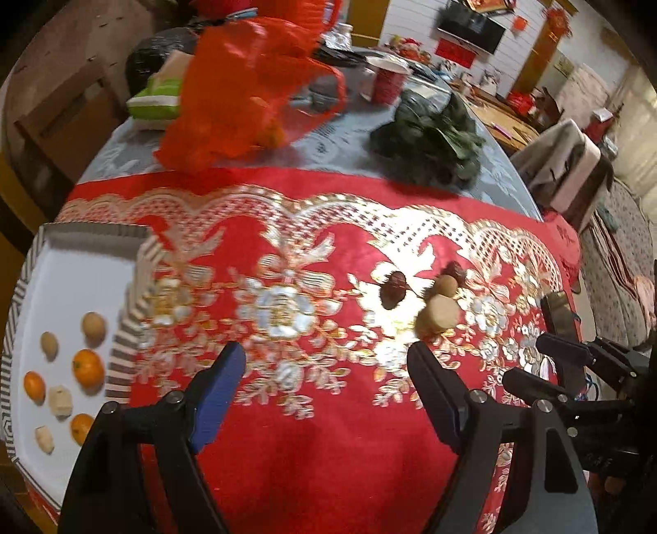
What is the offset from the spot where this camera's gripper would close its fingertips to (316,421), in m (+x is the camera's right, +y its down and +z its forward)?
(-0.007, 0.075, 0.037)

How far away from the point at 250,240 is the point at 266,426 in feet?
0.532

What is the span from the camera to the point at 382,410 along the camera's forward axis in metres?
0.176

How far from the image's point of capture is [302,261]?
22.4cm

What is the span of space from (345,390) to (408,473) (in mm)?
95

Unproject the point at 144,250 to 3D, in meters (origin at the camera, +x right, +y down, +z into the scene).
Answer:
(-0.152, -0.021, 0.170)

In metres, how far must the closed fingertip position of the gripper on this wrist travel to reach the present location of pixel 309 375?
0.068

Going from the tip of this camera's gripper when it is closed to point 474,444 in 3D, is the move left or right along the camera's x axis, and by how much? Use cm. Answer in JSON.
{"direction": "right", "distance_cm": 4.1}

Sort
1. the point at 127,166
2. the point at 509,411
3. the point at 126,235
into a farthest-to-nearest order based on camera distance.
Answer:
the point at 127,166, the point at 126,235, the point at 509,411

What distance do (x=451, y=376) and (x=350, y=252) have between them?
166 mm

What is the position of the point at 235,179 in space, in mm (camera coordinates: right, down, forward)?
(-103, -109, 257)

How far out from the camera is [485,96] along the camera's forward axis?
179.9 centimetres

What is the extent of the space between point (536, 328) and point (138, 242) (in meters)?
0.452

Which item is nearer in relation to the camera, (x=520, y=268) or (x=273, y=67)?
(x=273, y=67)

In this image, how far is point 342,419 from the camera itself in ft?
0.559

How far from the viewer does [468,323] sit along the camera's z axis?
21.9cm

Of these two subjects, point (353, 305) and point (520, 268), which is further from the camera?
point (520, 268)

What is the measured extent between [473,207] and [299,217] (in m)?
0.239

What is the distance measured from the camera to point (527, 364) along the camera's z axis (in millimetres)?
206

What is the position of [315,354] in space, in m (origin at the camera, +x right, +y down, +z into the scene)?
(-0.009, 0.061, 0.190)

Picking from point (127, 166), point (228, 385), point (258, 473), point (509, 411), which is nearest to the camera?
point (509, 411)

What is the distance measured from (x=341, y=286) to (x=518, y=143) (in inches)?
78.96

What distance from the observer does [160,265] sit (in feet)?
0.664

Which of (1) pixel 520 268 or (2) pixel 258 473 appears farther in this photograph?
(1) pixel 520 268

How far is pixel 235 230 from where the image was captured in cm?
22.9

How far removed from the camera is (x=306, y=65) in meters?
0.189

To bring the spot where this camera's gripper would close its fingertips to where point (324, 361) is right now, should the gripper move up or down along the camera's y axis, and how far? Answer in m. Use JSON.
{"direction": "down", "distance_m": 0.032}
